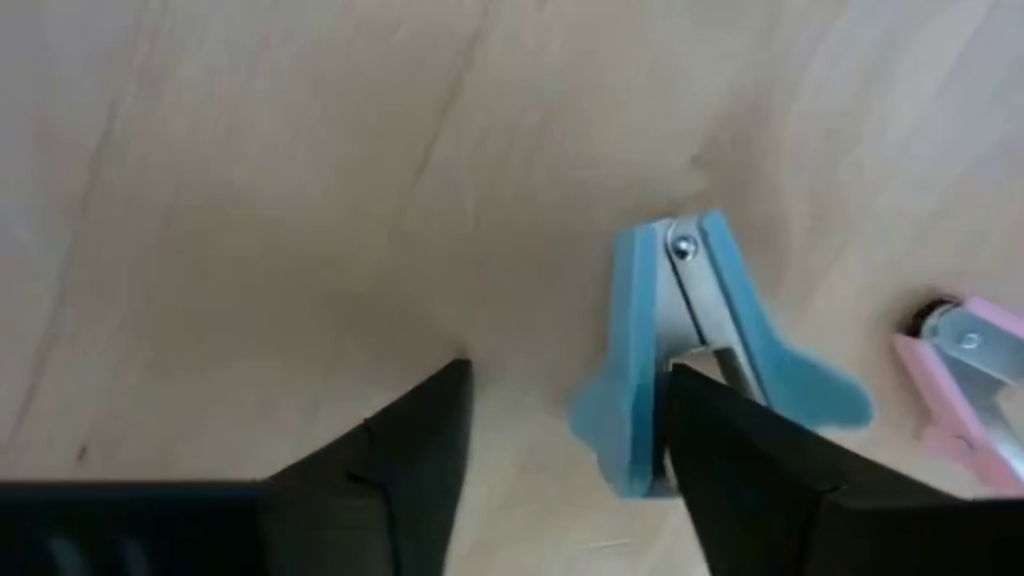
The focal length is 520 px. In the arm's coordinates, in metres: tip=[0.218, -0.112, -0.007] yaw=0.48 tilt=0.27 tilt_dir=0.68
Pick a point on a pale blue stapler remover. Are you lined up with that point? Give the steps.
Pale blue stapler remover: at (636, 328)
Spot straight below the gripper: (556, 372)
Gap right in the picture: about 0.009 m
Gap up in the picture: about 0.017 m
Picture right, in the arm's axes = (cos(yaw), sin(yaw)) = (cos(0.48), sin(0.48)) = (0.887, 0.462)
Picture up, in the arm's axes = (-sin(yaw), cos(yaw)) = (-0.462, 0.887)
Move = gap right * picture right + gap up * picture up = 0.009 * (0.887, 0.462) + 0.017 * (-0.462, 0.887) = (0.000, 0.019) m
Goal = tip + move = (0.218, -0.112) + (0.000, 0.019) = (0.218, -0.093) m
Length of the move = sqrt(0.000^2 + 0.019^2) = 0.019 m
Lined up (within 0.02 m)? 0.019 < 0.02, so yes
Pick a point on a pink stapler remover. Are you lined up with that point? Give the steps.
Pink stapler remover: at (968, 376)
Spot straight below the gripper: (556, 372)
Gap right in the picture: about 0.105 m
Gap up in the picture: about -0.007 m
Picture right, in the arm's axes = (cos(yaw), sin(yaw)) = (cos(0.48), sin(0.48)) = (0.887, 0.462)
Picture up, in the arm's axes = (-sin(yaw), cos(yaw)) = (-0.462, 0.887)
Move = gap right * picture right + gap up * picture up = 0.105 * (0.887, 0.462) + (-0.007) * (-0.462, 0.887) = (0.096, 0.042) m
Goal = tip + move = (0.218, -0.112) + (0.096, 0.042) = (0.314, -0.070) m
Length of the move = sqrt(0.096^2 + 0.042^2) = 0.105 m
Lined up (within 0.02 m)? 0.105 >= 0.02, so no
